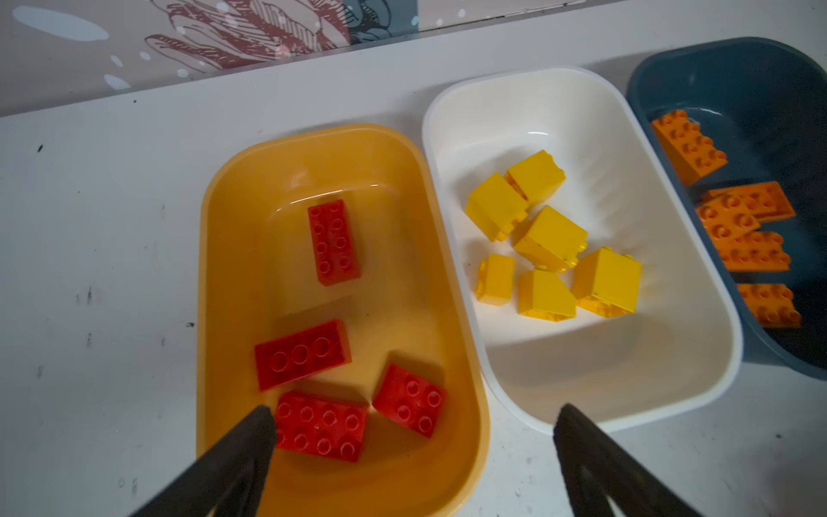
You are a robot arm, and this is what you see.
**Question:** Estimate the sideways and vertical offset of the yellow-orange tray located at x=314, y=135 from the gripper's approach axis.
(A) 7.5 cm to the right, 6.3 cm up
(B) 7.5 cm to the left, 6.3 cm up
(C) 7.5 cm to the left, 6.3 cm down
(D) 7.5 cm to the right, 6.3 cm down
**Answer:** B

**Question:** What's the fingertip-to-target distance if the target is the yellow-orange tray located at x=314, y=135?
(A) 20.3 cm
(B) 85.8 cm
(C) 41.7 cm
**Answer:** A

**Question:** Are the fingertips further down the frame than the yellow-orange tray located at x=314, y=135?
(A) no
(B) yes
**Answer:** B

